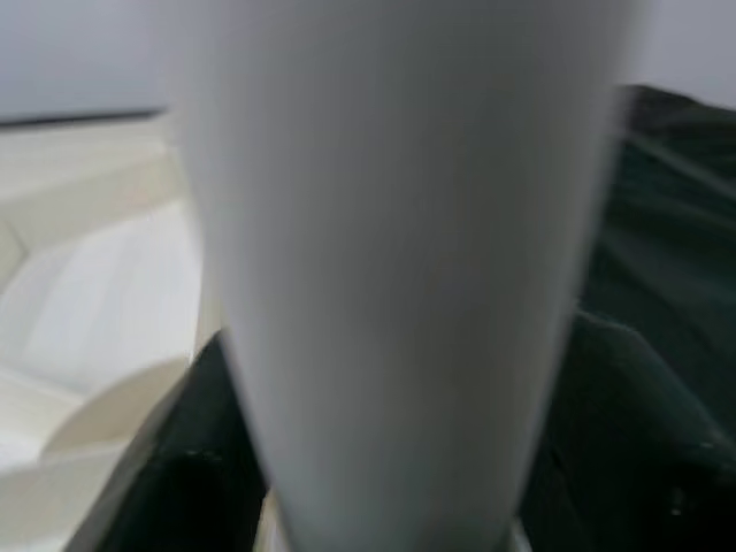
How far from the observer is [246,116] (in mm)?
45

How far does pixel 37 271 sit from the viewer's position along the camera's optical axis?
31.6cm

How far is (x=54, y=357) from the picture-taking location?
245 millimetres

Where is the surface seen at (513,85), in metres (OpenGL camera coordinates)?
(0.013, 0.017, -0.042)

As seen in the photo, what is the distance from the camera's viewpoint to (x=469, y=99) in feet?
0.138

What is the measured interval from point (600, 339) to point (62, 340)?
0.279 m

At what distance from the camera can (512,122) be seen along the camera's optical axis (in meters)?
0.044

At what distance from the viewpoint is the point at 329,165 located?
0.044 m

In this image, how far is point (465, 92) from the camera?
0.137 ft

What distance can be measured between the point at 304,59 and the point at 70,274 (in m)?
0.333

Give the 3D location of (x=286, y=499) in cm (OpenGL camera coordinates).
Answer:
(-1.1, -3.2, -6.5)

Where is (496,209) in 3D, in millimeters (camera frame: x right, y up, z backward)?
(13, 6, -48)

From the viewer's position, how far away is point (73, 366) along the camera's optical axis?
9.45 inches

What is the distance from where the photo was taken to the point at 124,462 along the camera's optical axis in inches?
2.37

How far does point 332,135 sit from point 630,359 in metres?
0.052

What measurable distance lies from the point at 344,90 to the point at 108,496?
5.6cm
